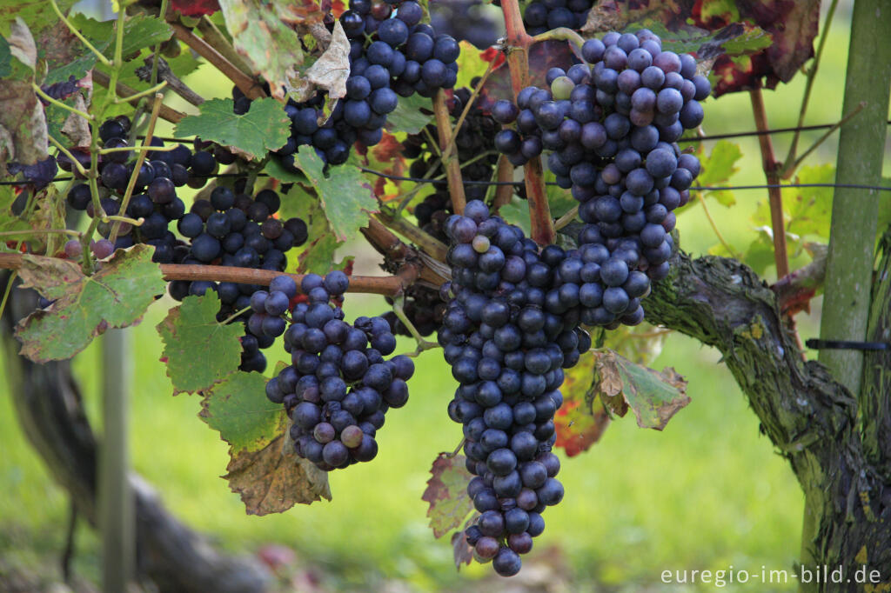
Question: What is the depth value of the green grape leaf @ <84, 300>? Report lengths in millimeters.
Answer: 651

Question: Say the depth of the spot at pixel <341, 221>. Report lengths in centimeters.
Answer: 67.2

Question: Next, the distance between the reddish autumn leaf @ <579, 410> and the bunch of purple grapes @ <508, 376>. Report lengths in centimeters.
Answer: 24.1

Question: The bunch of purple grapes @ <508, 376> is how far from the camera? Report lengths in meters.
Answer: 0.636

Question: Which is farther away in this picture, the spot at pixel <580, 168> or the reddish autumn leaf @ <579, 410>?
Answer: reddish autumn leaf @ <579, 410>

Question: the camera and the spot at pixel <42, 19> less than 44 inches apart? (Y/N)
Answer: Y

